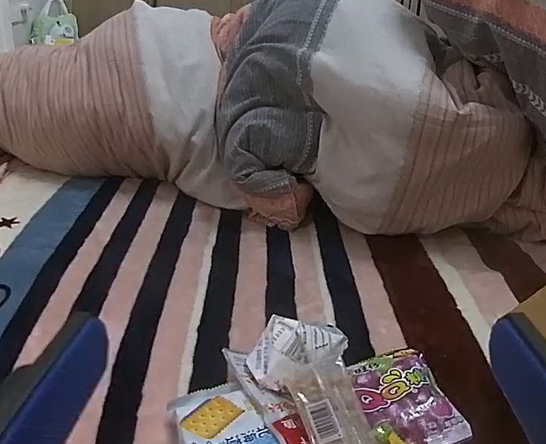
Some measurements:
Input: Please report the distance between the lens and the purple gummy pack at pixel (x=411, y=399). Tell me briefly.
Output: 30.9 cm, roughly.
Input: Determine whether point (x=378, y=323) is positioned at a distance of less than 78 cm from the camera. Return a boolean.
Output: True
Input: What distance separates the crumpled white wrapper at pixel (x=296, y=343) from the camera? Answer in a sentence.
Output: The crumpled white wrapper at pixel (x=296, y=343) sits about 33.5 cm away.
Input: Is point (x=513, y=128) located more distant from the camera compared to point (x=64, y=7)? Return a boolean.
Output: False
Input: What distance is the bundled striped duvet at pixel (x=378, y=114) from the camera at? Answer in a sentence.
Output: That's 49.0 cm.
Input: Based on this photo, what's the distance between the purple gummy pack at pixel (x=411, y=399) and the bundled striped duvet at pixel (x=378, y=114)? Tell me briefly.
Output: Straight line: 31.2 cm.
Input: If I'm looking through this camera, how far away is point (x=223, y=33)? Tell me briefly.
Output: 67.7 cm, roughly.
